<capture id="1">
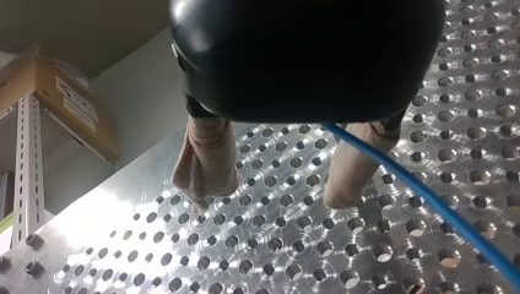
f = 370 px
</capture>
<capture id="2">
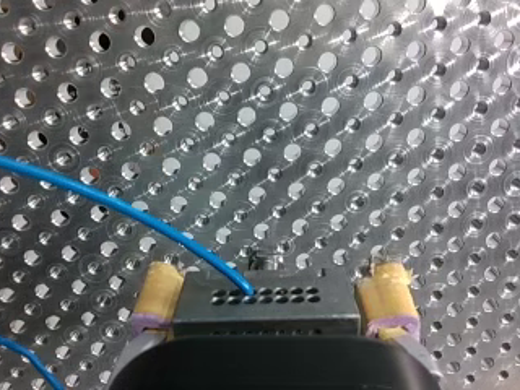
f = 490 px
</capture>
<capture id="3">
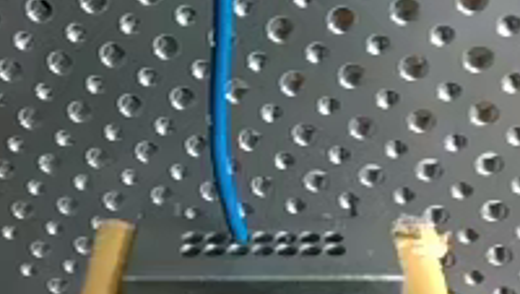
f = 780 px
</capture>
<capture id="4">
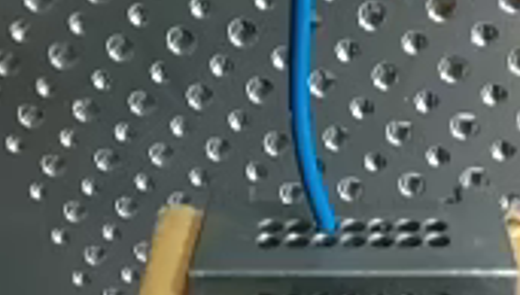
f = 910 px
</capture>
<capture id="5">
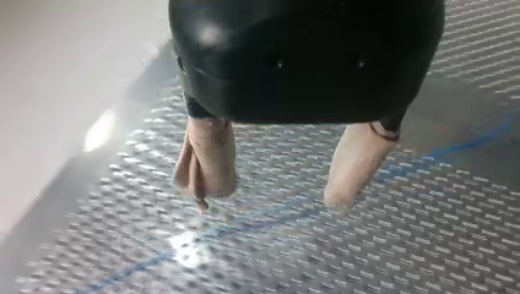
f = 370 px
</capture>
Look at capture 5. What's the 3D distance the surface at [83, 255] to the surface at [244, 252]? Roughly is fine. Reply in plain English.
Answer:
Roughly 0.17 m.
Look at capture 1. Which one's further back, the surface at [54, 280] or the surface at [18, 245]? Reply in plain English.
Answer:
It would be the surface at [18, 245].
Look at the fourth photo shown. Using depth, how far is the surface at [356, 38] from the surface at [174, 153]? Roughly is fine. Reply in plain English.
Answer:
It's about 0.08 m.
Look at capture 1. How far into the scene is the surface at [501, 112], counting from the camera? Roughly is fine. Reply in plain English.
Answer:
0.20 m from the camera.
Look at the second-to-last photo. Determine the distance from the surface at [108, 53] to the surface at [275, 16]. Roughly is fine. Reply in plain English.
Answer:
The distance is about 0.06 m.
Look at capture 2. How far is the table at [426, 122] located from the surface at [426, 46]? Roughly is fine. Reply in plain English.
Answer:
roughly 0.03 m
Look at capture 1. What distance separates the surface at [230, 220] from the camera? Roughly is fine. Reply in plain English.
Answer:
The depth is 0.23 m.
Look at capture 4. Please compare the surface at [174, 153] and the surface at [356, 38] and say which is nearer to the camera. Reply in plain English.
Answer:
The surface at [356, 38] sits closer.
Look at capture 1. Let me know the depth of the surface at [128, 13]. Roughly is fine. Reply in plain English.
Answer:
I'd say 2.11 m.
